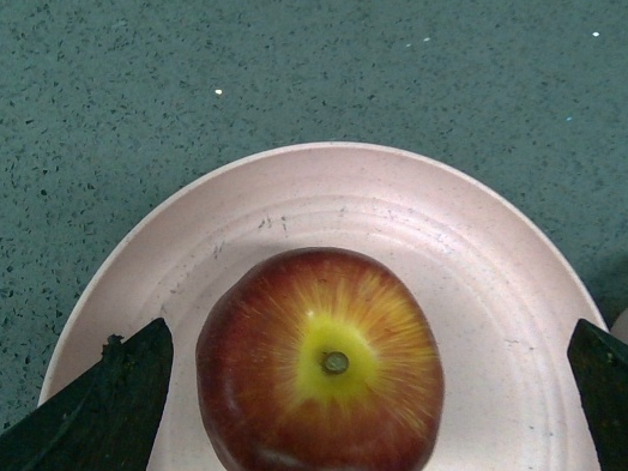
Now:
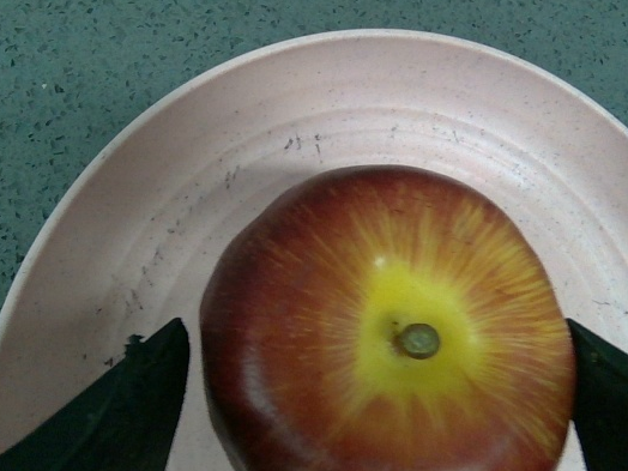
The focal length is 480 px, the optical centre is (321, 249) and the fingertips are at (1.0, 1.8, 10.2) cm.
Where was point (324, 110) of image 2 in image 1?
[288, 198]
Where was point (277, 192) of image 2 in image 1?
[252, 261]
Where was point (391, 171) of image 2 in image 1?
[321, 253]
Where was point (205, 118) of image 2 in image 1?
[198, 209]
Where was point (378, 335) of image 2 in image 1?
[311, 359]
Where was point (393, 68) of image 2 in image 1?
[338, 167]
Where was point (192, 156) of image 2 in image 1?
[189, 236]
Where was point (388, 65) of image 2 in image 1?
[335, 165]
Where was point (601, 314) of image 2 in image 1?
[511, 350]
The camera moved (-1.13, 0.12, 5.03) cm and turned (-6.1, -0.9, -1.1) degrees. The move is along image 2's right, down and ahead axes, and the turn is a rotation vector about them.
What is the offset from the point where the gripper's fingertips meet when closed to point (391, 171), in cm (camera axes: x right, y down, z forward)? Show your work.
Match in image 1: (321, 253)
Lens distortion: small
Without the rotation = (321, 253) rotated by (6.1, 0.9, 1.1) degrees = (329, 202)
Disparity in x = 329 - 391 = -62 px
Pixels from centre = 329 - 321 = 8 px
Depth = (focal length * move right - pixels from centre * move ahead) / disparity = (480 * (-1.13) - 8 * 5.03) / (-62) = (-542.4 - 40.24) / (-62) = -582.64 / (-62) = 9.4 cm
Right of the camera = (x - centre x) * depth / focal length = (391 - 321) * 9.4 / 480 = 1.4 cm
Down from the camera = (y - centre y) * depth / focal length = (171 - 249) * 9.4 / 480 = -1.5 cm
Offset = (right, down, depth) - fingertips = (1.4, -1.5, 9.4) - (1.0, 1.8, 10.2) = (0.4, -3.3, -0.8) cm
Is that point where the fingertips would close? no
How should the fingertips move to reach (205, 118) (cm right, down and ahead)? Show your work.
Match in image 1: (198, 209)
Lens distortion: small
Without the rotation = (198, 209) rotated by (6.1, 0.9, 1.1) degrees = (206, 155)
Disparity in y = 155 - 118 = 37 px
Pixels from centre = 155 - 249 = -94 px
Depth = (focal length * move down - pixels from centre * move ahead) / disparity = (480 * 0.12 - (-94) * 5.03) / 37 = (57.6 - (-472.82)) / 37 = 530.42 / 37 = 14.3 cm
Right of the camera = (x - centre x) * depth / focal length = (205 - 321) * 14.3 / 480 = -3.5 cm
Down from the camera = (y - centre y) * depth / focal length = (118 - 249) * 14.3 / 480 = -3.9 cm
Offset = (right, down, depth) - fingertips = (-3.5, -3.9, 14.3) - (1.0, 1.8, 10.2) = (-4.5, -5.7, 4.1) cm
Is that point where the fingertips would close? no
